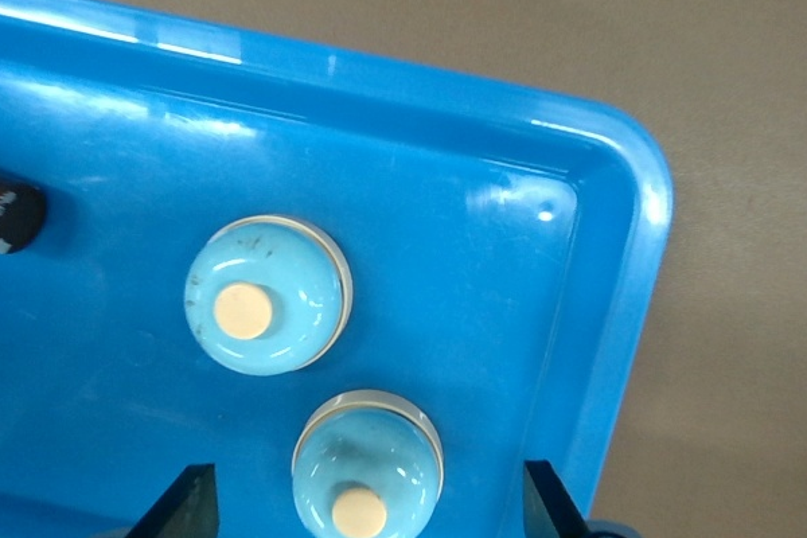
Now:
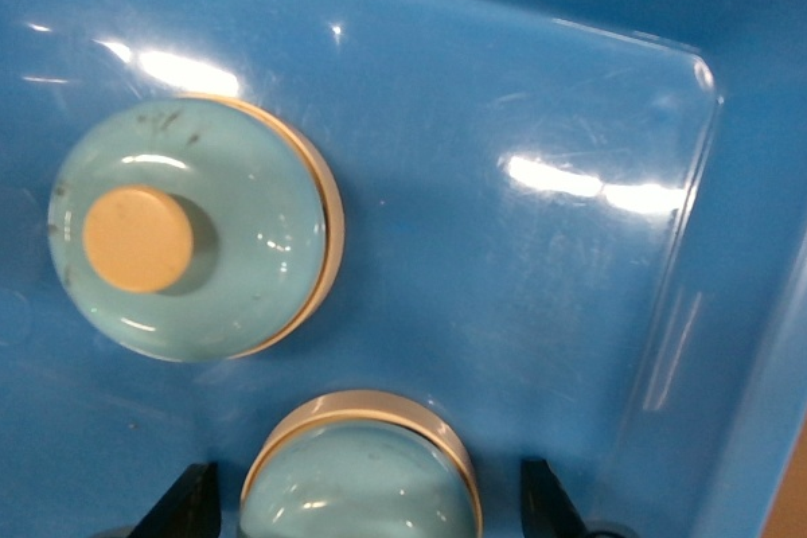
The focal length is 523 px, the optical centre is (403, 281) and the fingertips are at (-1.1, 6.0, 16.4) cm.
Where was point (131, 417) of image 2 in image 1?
[220, 411]
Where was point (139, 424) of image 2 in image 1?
[225, 415]
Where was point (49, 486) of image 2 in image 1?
[166, 456]
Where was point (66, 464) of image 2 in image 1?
[177, 442]
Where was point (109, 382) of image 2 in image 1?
[206, 389]
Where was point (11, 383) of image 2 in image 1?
[143, 391]
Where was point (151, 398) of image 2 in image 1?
[234, 398]
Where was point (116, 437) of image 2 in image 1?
[210, 424]
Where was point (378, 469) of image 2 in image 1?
[376, 435]
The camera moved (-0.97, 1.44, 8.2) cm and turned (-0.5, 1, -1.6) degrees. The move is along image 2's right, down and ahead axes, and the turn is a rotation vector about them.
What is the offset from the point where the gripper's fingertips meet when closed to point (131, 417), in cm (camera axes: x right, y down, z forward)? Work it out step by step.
In image 1: (220, 411)
Lens distortion: small
Without the rotation = (220, 411) rotated by (0.5, -1, 1.6) degrees = (207, 402)
Disparity in x = 207 − 131 = 76 px
Pixels from centre = 207 − 403 = -196 px
Depth = (focal length × move right − pixels from centre × move ahead) / disparity = (523 × (-0.97) − (-196) × 8.2) / 76 = (-507.31 − (-1607.2)) / 76 = 1099.89 / 76 = 14.5 cm
Right of the camera ≈ -7.7 cm
Down from the camera ≈ 3.8 cm
Offset = (right, down, depth) − fingertips = (-7.7, 3.8, 14.5) − (-1.1, 6.0, 16.4) = (-6.6, -2.2, -1.9) cm
If I closed now, would that point be between the fingertips? no
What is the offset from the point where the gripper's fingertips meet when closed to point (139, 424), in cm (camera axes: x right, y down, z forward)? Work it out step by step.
In image 1: (225, 415)
Lens distortion: small
Without the rotation = (225, 415) rotated by (0.5, -1, 1.6) degrees = (212, 406)
Disparity in x = 212 − 139 = 73 px
Pixels from centre = 212 − 403 = -191 px
Depth = (focal length × move right − pixels from centre × move ahead) / disparity = (523 × (-0.97) − (-191) × 8.2) / 73 = (-507.31 − (-1566.2)) / 73 = 1058.89 / 73 = 14.5 cm
Right of the camera = (x − centre x) × depth / focal length = (139 − 403) × 14.5 / 523 = -7.3 cm
Down from the camera = (y − centre y) × depth / focal length = (424 − 281) × 14.5 / 523 = 4.0 cm
Offset = (right, down, depth) − fingertips = (-7.3, 4.0, 14.5) − (-1.1, 6.0, 16.4) = (-6.2, -2.0, -1.9) cm
If I closed now, would that point be between the fingertips? no
